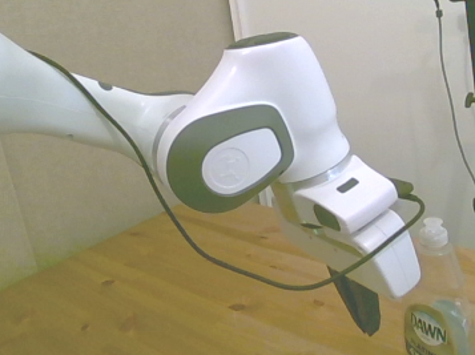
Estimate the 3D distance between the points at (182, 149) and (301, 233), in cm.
21.2
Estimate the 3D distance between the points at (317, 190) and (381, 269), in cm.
8.8
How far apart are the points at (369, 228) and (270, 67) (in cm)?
16.4
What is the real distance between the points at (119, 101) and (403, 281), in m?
0.312
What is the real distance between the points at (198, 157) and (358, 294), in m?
0.246
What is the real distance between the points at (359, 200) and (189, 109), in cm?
16.6
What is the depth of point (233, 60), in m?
0.448
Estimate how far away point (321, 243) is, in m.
0.543
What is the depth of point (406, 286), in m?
0.464
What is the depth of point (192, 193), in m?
0.424
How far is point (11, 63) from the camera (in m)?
0.390
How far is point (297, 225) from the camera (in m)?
0.575
